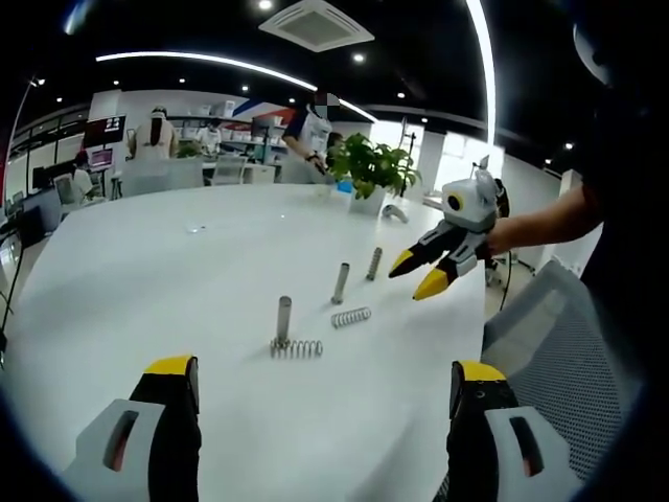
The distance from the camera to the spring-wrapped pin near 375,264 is 370 millimetres.
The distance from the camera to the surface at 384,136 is 5062 millimetres.
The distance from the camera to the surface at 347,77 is 3584 millimetres.
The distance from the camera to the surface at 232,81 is 3384 millimetres.
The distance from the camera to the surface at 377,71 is 3081 millimetres.
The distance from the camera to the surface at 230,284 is 286 millimetres.
